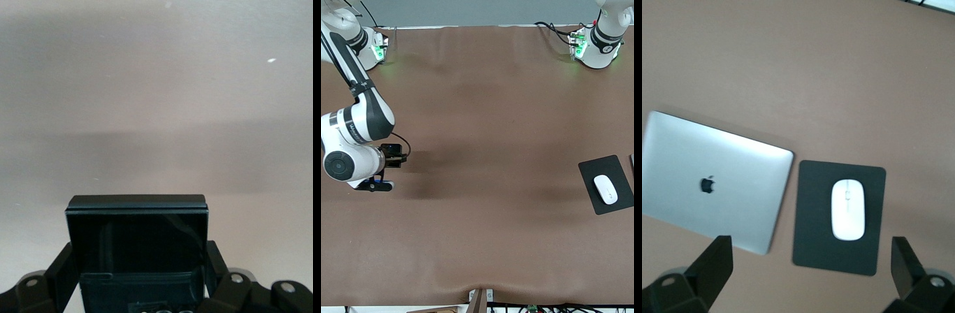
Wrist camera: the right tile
I'm wondering whether the mat at [813, 236] is less wide than 78 mm. (Y/N) N.
In this picture, how far from the camera is the mat at [813, 236]? Reply in plain English. The mat at [813, 236] sits 520 mm from the camera.
